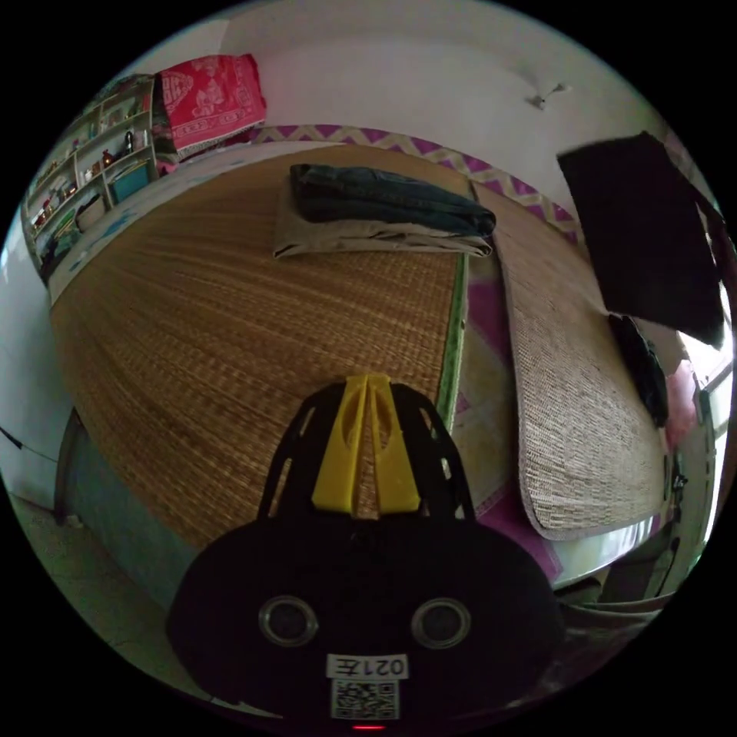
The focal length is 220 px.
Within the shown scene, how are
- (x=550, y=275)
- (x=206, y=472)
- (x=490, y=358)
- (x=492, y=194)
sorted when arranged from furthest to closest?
(x=492, y=194)
(x=550, y=275)
(x=490, y=358)
(x=206, y=472)

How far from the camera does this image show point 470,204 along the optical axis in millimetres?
374

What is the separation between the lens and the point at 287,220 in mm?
306

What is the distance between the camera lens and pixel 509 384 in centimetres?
28.9

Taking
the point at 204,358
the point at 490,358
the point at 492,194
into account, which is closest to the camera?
the point at 204,358

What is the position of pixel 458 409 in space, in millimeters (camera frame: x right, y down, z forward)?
(112, 51, 255)

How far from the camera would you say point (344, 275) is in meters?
0.315

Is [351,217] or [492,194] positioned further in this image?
[492,194]

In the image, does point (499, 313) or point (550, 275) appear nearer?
point (499, 313)

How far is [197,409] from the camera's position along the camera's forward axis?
0.185 m

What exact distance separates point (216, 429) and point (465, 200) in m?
0.599

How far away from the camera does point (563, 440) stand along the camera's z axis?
0.818ft

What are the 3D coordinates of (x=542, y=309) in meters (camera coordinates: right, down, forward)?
(0.403, -0.141, 0.404)

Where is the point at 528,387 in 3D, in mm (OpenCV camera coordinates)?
(246, 28, 283)

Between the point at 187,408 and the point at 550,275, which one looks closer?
the point at 187,408

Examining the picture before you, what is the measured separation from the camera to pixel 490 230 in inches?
15.50

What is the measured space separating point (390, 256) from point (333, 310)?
0.558ft

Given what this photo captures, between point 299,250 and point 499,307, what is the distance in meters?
0.375

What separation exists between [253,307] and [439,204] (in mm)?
401

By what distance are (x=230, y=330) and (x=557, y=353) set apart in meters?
0.560

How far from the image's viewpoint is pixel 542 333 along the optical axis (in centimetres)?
35.8

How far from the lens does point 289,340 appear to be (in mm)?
244

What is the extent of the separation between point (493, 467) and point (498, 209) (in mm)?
1225
